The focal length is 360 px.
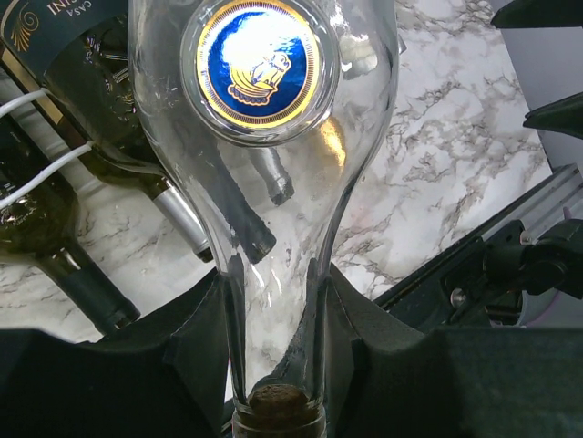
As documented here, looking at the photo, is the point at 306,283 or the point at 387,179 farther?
the point at 387,179

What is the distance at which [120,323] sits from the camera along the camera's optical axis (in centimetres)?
26.3

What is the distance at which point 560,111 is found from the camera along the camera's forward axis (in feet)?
0.737

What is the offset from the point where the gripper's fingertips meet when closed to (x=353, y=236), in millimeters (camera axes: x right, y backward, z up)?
(78, -281, 3)

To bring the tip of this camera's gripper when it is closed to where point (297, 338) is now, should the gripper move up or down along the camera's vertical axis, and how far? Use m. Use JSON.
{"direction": "down", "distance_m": 0.020}

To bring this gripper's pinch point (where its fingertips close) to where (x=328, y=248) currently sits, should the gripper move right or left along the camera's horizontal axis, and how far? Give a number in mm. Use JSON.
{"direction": "right", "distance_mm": 18}

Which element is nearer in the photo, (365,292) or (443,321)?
(365,292)

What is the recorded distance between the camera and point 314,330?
123 mm

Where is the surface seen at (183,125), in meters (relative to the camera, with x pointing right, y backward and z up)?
(-0.029, -0.094, 0.026)

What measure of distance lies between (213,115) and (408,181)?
0.426 m

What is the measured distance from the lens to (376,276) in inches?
17.31

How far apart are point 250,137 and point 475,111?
22.41 inches

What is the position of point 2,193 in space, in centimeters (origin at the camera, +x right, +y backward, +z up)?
(-18.3, -22.1, 1.8)

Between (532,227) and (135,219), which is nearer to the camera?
(135,219)

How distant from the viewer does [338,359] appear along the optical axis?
0.078m

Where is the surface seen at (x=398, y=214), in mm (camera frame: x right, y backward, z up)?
(135, -464, 11)

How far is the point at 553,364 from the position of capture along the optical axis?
0.032 m

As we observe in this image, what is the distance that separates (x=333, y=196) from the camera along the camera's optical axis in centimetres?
10.8

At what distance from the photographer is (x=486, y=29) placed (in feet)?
1.929

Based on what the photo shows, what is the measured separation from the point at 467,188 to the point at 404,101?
0.161 meters

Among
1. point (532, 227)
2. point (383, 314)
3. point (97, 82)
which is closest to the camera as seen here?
point (383, 314)

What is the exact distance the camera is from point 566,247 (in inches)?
15.75

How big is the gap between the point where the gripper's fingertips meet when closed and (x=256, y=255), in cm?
4.1

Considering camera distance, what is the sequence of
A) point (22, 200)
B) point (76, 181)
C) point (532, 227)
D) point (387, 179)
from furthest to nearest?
1. point (532, 227)
2. point (387, 179)
3. point (76, 181)
4. point (22, 200)

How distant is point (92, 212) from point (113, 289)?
8.5 cm

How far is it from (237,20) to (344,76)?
0.029 meters

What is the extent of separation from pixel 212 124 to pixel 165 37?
25 millimetres
